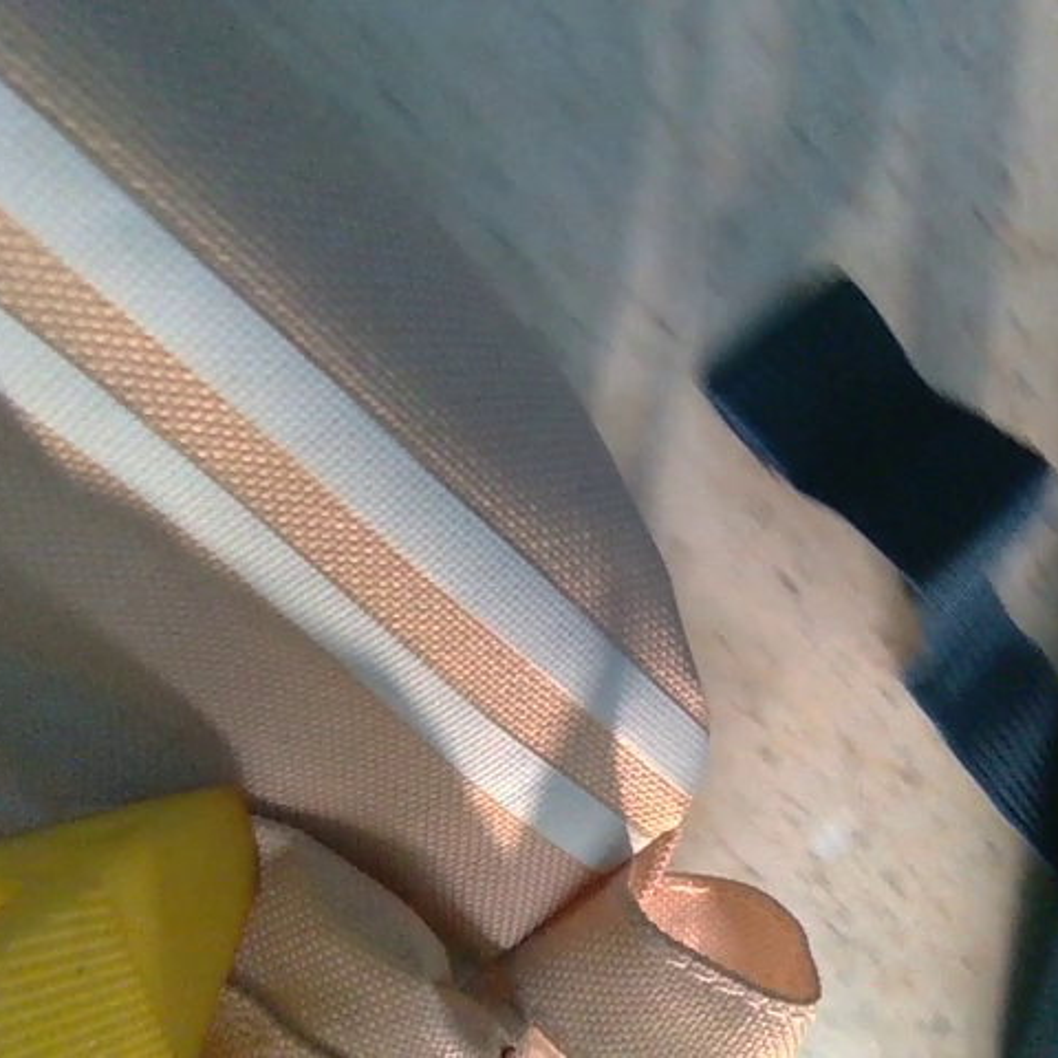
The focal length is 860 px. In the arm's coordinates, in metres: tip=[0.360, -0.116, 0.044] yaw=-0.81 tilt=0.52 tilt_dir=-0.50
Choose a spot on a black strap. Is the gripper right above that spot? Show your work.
Black strap: at (878, 433)
Going straight down, the gripper lands at: (558, 707)
Gap right in the picture ≈ 0.041 m
Gap up in the picture ≈ 0.038 m
Picture right, in the arm's axes = (cos(yaw), sin(yaw)) = (cos(-0.81), sin(-0.81)) = (0.689, -0.724)
Picture up, in the arm's axes = (-sin(yaw), cos(yaw)) = (0.724, 0.689)
Move = gap right × picture right + gap up × picture up = 0.041 × (0.689, -0.724) + 0.038 × (0.724, 0.689) = (0.056, -0.004) m
Goal = tip + move = (0.360, -0.116) + (0.056, -0.004) = (0.416, -0.120) m
Distance to move = √(0.056² + (-0.004)²) = 0.056 m
Lined up (within 0.02 m)? 0.056 ≥ 0.02, so no
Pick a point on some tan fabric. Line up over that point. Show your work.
Tan fabric: at (281, 488)
Going straight down, the gripper lands at: (558, 707)
Gap right in the picture ≈ -0.032 m
Gap up in the picture ≈ 0.040 m
Picture right, in the arm's axes = (cos(yaw), sin(yaw)) = (cos(-0.81), sin(-0.81)) = (0.689, -0.724)
Picture up, in the arm's axes = (-sin(yaw), cos(yaw)) = (0.724, 0.689)
Move = gap right × picture right + gap up × picture up = -0.032 × (0.689, -0.724) + 0.040 × (0.724, 0.689) = (0.007, 0.051) m
Goal = tip + move = (0.360, -0.116) + (0.007, 0.051) = (0.367, -0.065) m
Distance to move = √(0.007² + 0.051²) = 0.051 m
Lined up before moving (within 0.02 m)? 0.051 ≥ 0.02, so no
